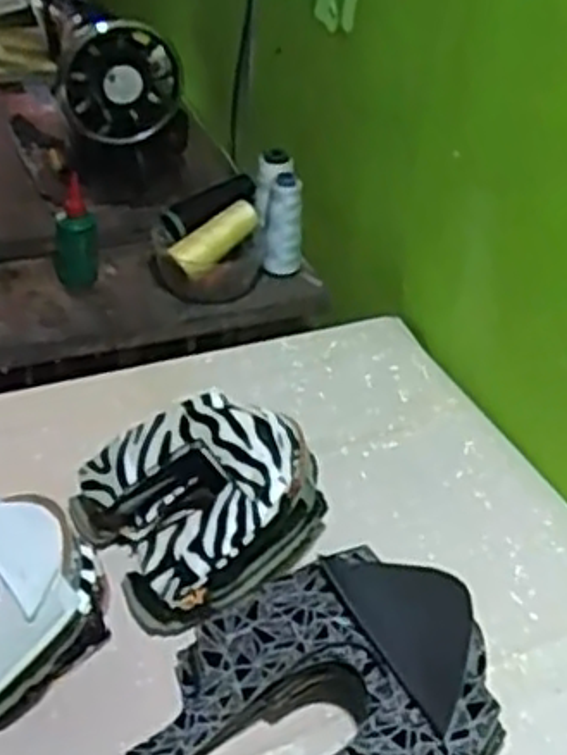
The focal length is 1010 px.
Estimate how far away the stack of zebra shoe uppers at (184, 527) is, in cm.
78.3
